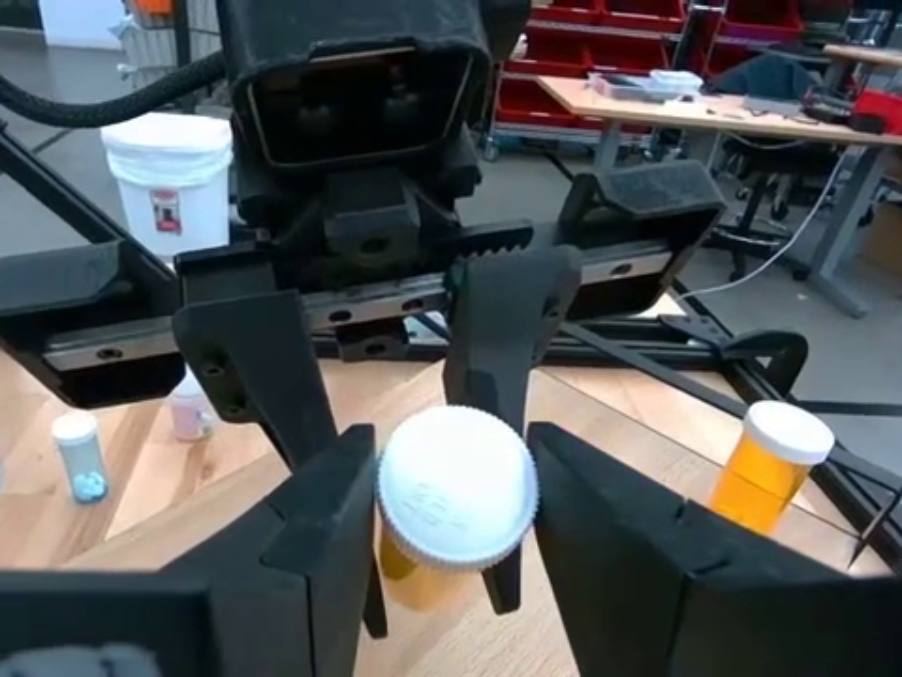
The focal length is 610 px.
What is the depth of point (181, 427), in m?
0.468
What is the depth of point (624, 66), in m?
3.992
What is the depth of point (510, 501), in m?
0.097
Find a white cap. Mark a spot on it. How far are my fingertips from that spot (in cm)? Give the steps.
Where the fingertips would meet: pixel (448, 445), depth: about 10.9 cm
White cap: pixel (455, 489), depth: about 9.7 cm
Forward = object depth - fingertip depth = 9.7 - 10.9 = -1.2 cm
Right of the fingertips: about 0.0 cm
Down from the fingertips: about 0.5 cm
Total distance = sqrt(forward^2 + right^2 + down^2) = sqrt((-1.2)^2 + 0.0^2 + 0.5^2) = 1.3 cm
